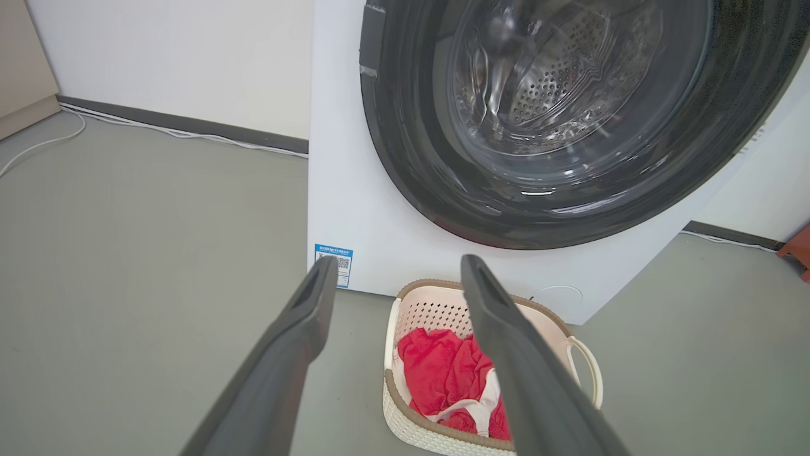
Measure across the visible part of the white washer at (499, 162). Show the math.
Real size ≈ 60.7 cm
Endpoints: (309, 162), (743, 162)
Apparent size = 743 - 309 = 434 px
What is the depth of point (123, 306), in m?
0.521
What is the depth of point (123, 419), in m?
0.403
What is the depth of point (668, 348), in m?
0.766
